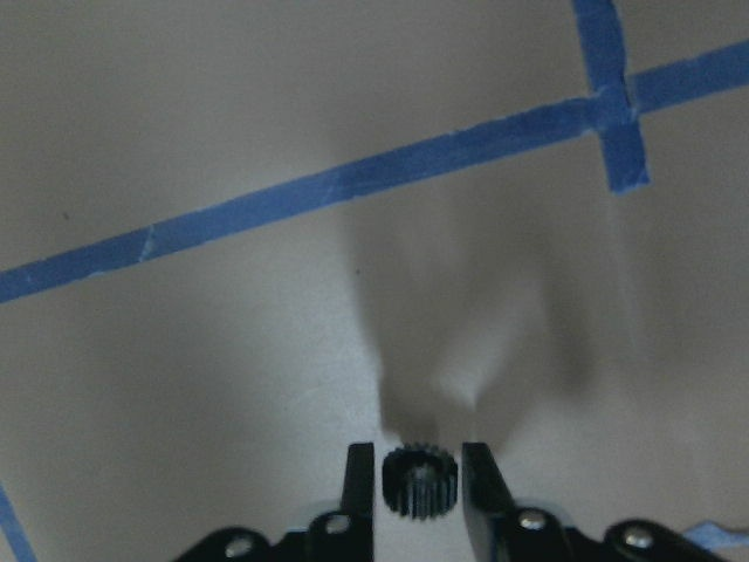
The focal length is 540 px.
Camera-to-small black toothed bearing gear range (metres)? Roughly is fine. Return JSON.
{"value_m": 0.15}
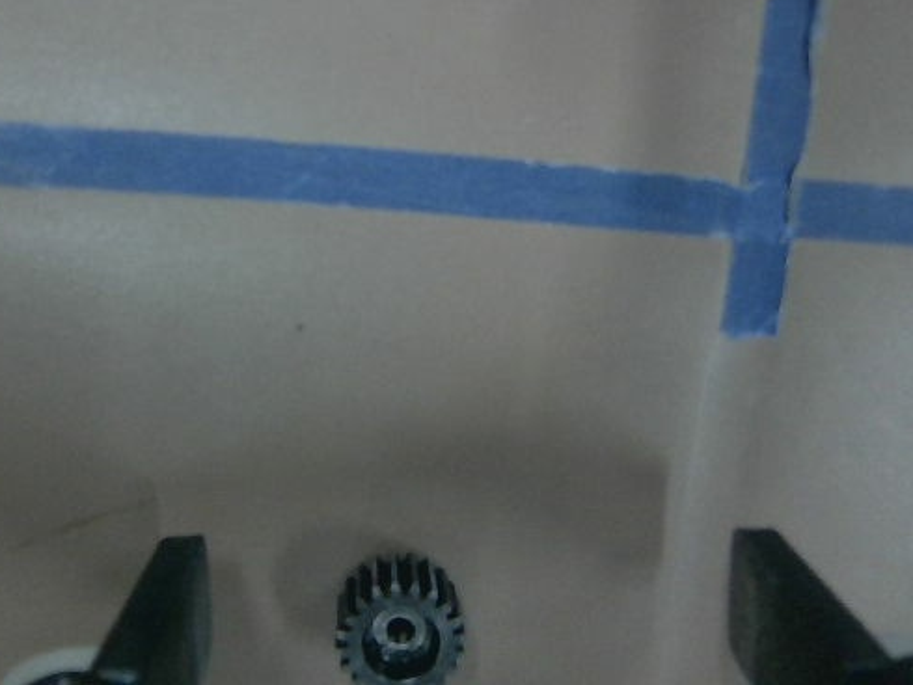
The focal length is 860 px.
Camera-to-small black toothed bearing gear range (metres)? Roughly is fine. Return JSON.
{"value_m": 0.15}
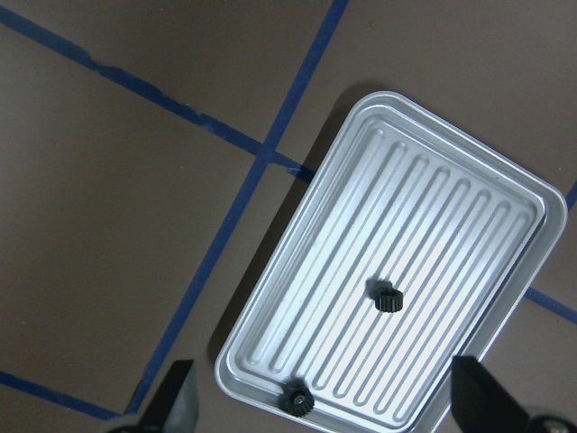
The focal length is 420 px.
Camera-to-ribbed silver tray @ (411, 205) range (metres)? Roughly is fine. Return JSON.
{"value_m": 0.32}
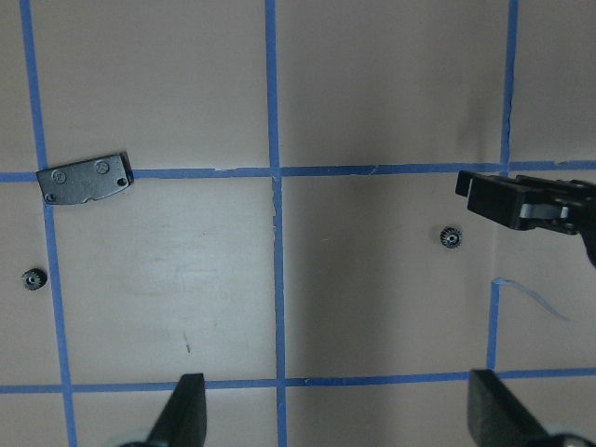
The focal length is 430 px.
Camera-to-small black toothed bearing gear @ (33, 278) range (metres)? Roughly is fine. Return JSON.
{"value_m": 0.46}
